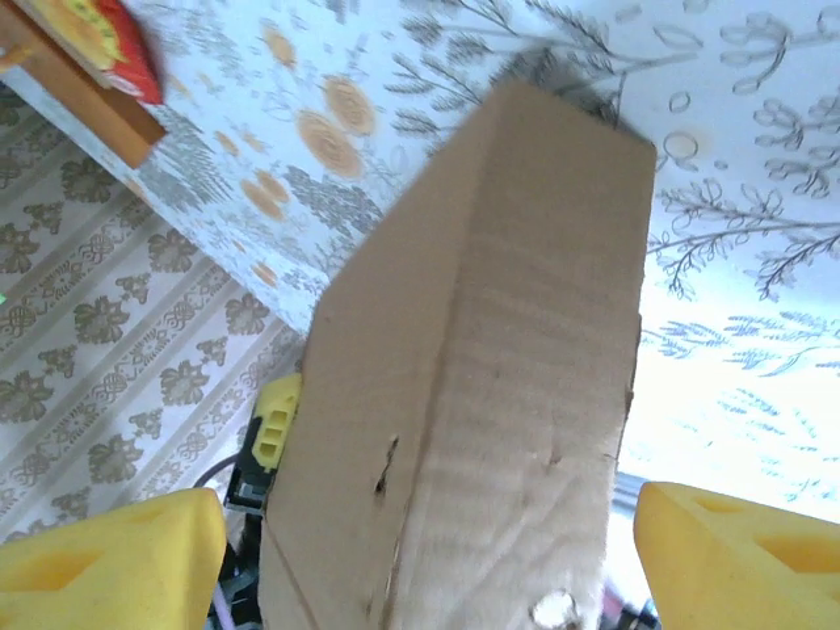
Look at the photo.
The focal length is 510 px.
Query: Advance the TCP 0.9 in along its approach direction: would it remain short of the box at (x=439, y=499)? Reply YES or NO.
Result: NO
